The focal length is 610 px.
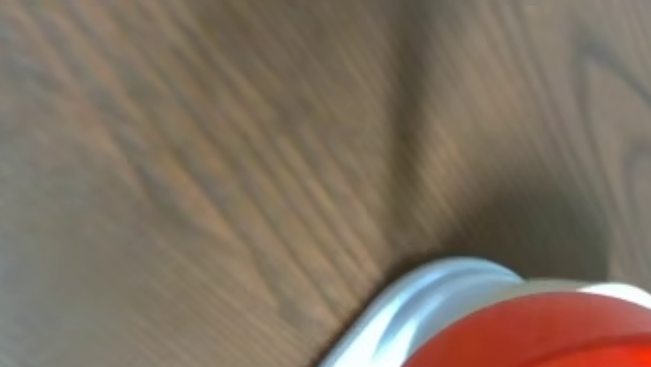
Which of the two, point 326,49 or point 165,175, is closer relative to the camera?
point 165,175

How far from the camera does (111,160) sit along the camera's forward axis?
0.259 metres

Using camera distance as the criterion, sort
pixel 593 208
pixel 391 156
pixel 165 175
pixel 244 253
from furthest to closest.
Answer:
pixel 593 208
pixel 391 156
pixel 244 253
pixel 165 175

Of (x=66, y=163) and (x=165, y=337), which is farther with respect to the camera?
(x=165, y=337)

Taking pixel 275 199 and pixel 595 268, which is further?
pixel 595 268

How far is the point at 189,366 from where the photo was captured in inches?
11.26

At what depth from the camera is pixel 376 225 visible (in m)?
0.324

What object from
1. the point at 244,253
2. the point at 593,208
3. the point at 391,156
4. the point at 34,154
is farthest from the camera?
the point at 593,208

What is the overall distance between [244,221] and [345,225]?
0.179ft

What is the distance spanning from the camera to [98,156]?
0.843ft

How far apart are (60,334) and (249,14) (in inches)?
6.28

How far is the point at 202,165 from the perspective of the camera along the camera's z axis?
27.7 cm

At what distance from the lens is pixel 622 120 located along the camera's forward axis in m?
0.404

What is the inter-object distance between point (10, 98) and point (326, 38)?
0.451 ft

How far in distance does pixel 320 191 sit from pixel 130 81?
0.102m

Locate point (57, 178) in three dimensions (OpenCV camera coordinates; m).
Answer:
(-0.107, -0.001, 0.251)

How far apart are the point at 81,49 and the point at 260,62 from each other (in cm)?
7.5

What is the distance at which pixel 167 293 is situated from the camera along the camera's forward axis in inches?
10.90

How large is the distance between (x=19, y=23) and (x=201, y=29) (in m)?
0.069

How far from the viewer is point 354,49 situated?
0.305 m

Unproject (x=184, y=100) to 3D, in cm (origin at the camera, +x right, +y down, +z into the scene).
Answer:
(-6.0, -3.5, 27.0)

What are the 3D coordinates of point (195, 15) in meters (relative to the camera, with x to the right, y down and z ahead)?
(-0.055, -0.071, 0.268)

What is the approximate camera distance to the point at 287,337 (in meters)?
0.308
